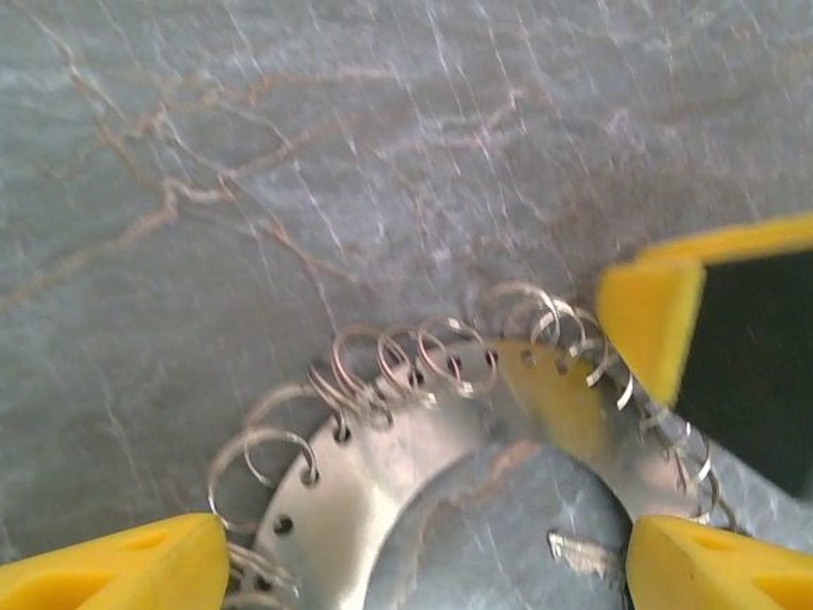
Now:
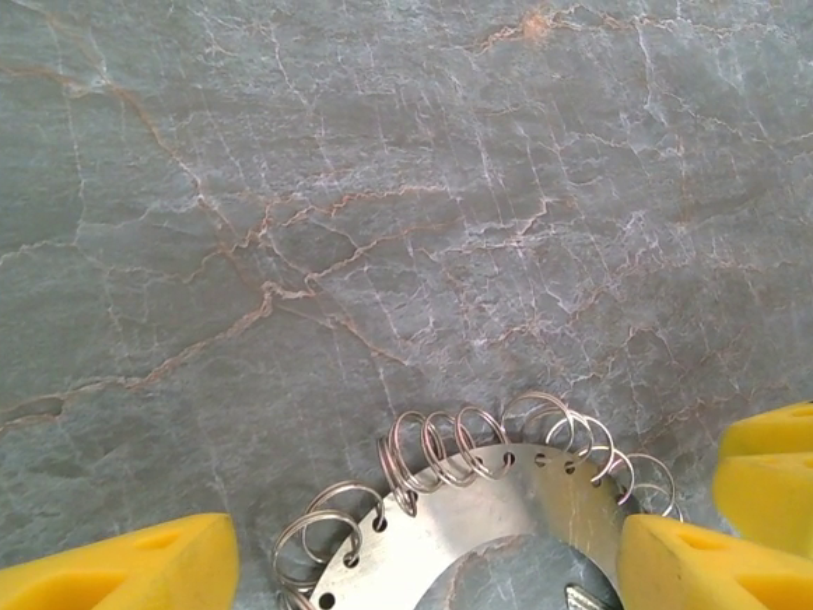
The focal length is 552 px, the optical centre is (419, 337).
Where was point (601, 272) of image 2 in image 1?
[581, 177]
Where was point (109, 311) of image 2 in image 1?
out of view
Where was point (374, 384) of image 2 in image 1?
[313, 304]
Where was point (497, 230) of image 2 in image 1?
[458, 125]
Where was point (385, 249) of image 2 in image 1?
[320, 144]
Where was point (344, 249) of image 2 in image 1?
[269, 142]
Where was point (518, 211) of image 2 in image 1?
[482, 105]
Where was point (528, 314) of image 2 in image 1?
[498, 223]
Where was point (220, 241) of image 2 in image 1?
[103, 127]
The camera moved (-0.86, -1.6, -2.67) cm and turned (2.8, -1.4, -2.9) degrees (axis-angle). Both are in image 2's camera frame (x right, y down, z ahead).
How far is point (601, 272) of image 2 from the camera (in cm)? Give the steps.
In image 1: (581, 177)
Lens distortion: small
With the camera's turn undone = (581, 177) rotated by (-2.8, 1.4, 2.9) degrees = (601, 213)
Disparity in y = 213 - 272 = -59 px
Pixels from centre = 213 - 337 = -124 px
Depth = (focal length * move down - pixels from centre * move ahead) / disparity = (552 * (-1.6) - (-124) * (-2.67)) / (-59) = (-883.2 - 331.08) / (-59) = -1214.28 / (-59) = 20.6 cm
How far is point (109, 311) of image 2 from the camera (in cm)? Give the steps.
In image 1: out of view, so can't triangulate
Estimated depth ~ 13.0 cm
